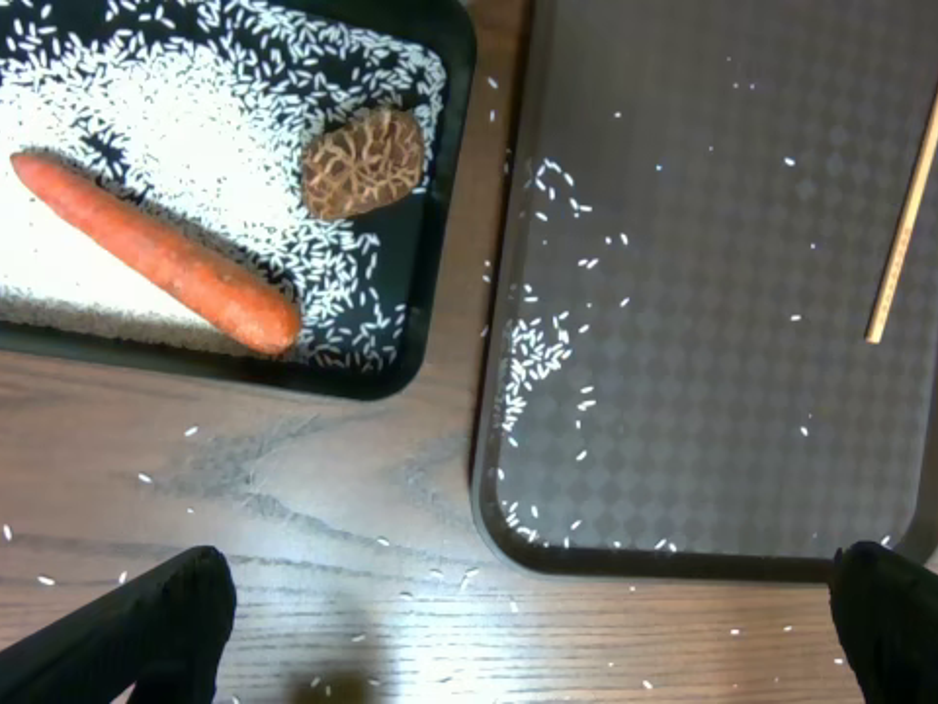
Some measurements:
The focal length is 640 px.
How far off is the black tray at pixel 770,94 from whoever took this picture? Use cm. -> 36
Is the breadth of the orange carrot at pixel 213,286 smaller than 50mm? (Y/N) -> Y
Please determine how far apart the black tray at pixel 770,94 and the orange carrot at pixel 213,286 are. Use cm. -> 31
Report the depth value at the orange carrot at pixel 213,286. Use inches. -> 11
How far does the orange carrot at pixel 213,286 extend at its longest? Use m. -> 0.14
